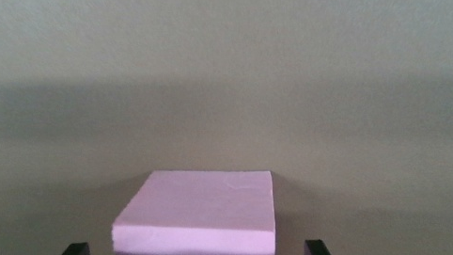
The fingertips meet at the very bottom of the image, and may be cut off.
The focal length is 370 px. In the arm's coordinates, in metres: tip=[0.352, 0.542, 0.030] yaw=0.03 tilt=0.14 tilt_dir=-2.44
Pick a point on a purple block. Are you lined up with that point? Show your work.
Purple block: pixel (195, 234)
Where the gripper would land: (199, 246)
Gap right in the image ≈ 0.005 m
Gap up in the image ≈ 0.023 m
Image right, in the arm's axes = (cos(yaw), sin(yaw)) = (cos(0.03), sin(0.03)) = (1.000, 0.030)
Image up, in the arm's axes = (-sin(yaw), cos(yaw)) = (-0.030, 1.000)
Move = gap right × image right + gap up × image up = 0.005 × (1.000, 0.030) + 0.023 × (-0.030, 1.000) = (0.004, 0.023) m
Goal = tip + move = (0.352, 0.542) + (0.004, 0.023) = (0.356, 0.565) m
Length of the move = √(0.004² + 0.023²) = 0.023 m
Lined up (within 0.02 m)? 0.023 ≥ 0.02, so no
